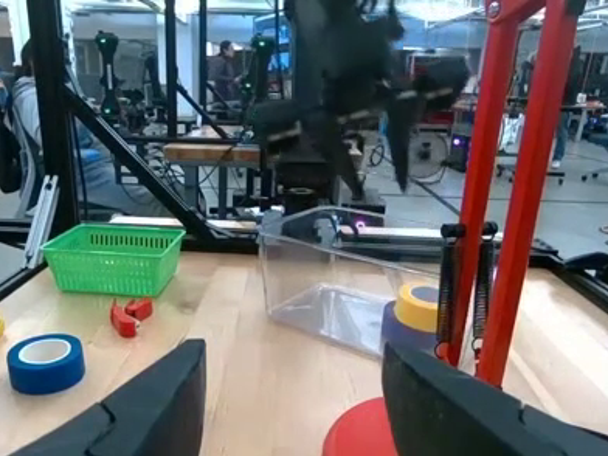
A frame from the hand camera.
- How wide does the hand have to open to take the blue tape roll at (45, 363)?
- 59 millimetres.
- Distance of the blue tape roll at (45, 363) from the lens?
- 410 millimetres.
